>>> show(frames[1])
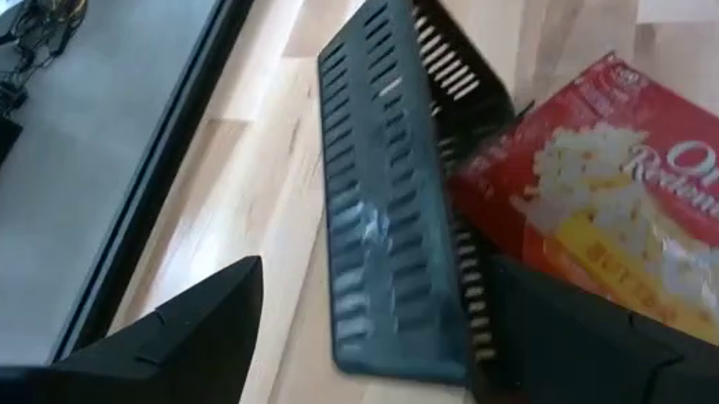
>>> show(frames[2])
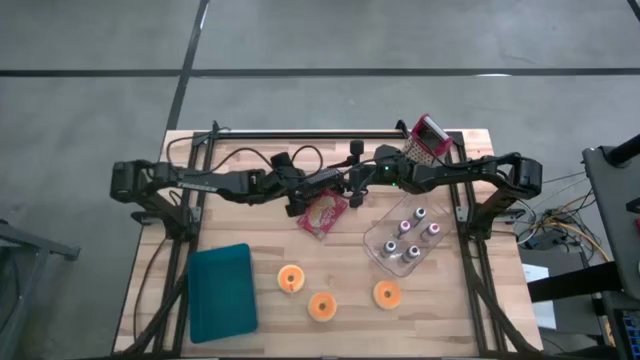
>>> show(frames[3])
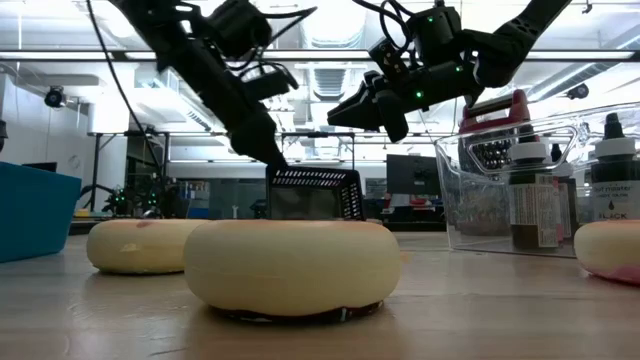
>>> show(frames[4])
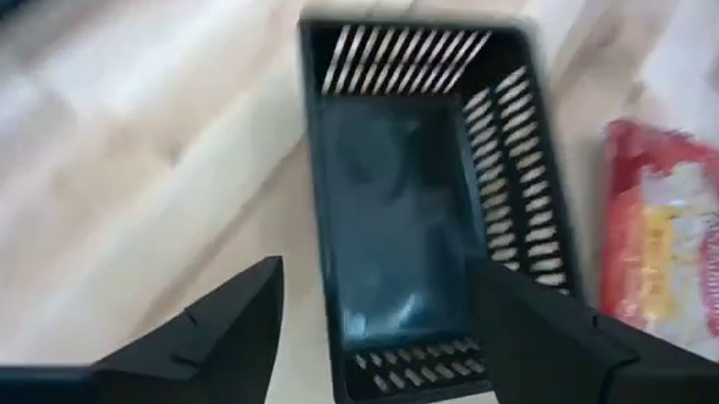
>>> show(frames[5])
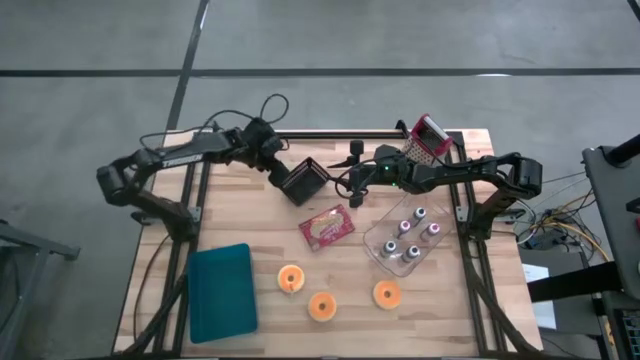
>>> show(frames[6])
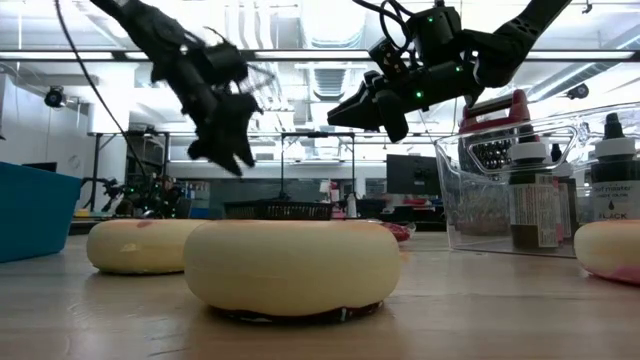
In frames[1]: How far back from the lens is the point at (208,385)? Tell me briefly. It's about 7.2 centimeters away.
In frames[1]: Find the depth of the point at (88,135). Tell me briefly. The camera is 193.5 centimeters from the point at (88,135).
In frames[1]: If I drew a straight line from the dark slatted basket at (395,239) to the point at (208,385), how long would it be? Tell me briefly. Best guess: 6.8 centimeters.
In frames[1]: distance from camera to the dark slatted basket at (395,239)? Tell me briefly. It's roughly 12.7 centimeters from the lens.
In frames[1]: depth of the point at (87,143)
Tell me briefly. Estimated at 191.1 centimeters.
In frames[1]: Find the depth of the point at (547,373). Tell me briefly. 8.4 centimeters or so.
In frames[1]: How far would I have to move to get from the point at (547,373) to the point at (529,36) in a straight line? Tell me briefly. About 21.4 centimeters.
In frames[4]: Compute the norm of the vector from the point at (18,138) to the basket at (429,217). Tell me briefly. Approximately 19.4 centimeters.
